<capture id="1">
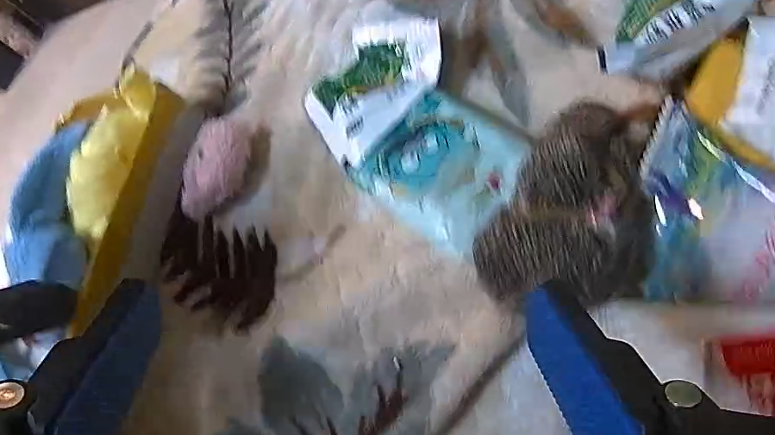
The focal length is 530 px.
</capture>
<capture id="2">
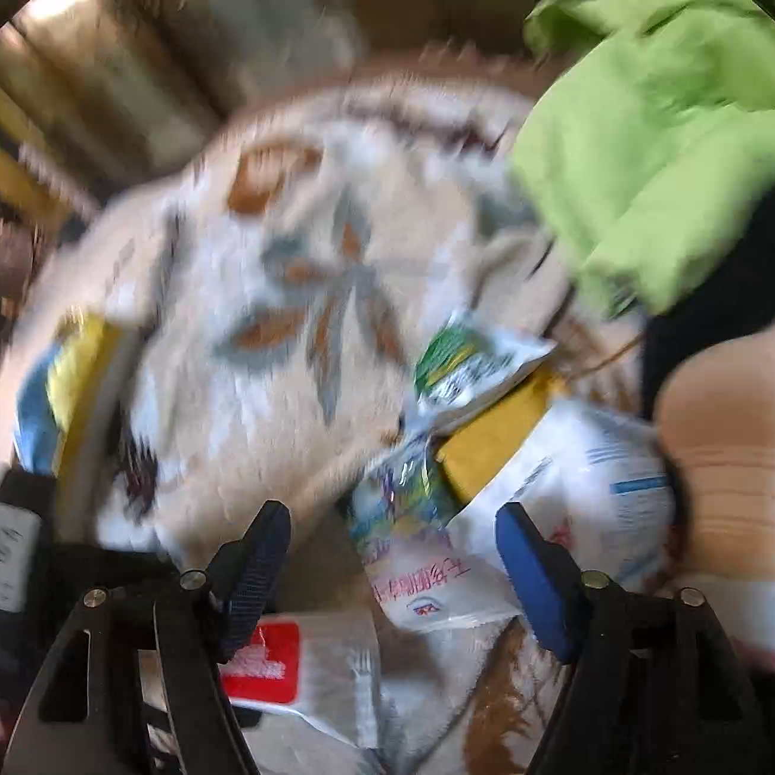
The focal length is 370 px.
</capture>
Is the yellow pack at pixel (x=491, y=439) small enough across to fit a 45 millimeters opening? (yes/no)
yes
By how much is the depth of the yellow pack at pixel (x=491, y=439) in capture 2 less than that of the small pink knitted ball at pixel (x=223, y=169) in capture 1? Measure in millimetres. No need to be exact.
130 millimeters
